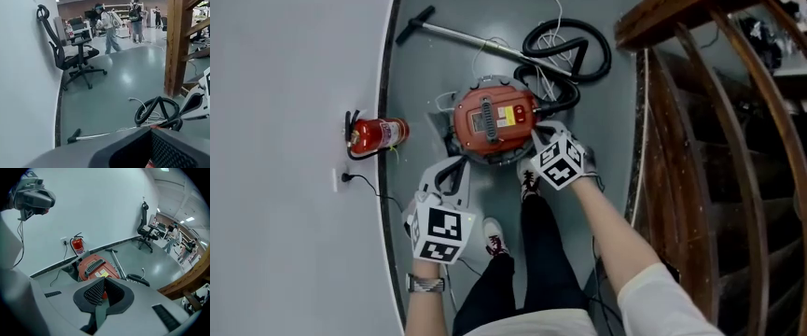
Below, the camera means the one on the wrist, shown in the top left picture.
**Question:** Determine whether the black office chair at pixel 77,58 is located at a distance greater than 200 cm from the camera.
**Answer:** No.

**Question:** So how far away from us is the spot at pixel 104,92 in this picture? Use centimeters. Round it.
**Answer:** About 144 cm.

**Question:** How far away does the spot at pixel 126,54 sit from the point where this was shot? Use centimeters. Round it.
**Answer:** About 243 cm.

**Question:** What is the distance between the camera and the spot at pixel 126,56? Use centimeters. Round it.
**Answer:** About 236 cm.

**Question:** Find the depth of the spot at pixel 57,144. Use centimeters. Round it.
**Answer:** About 90 cm.

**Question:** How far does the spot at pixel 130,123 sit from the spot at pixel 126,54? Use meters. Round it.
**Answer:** About 1.83 m.

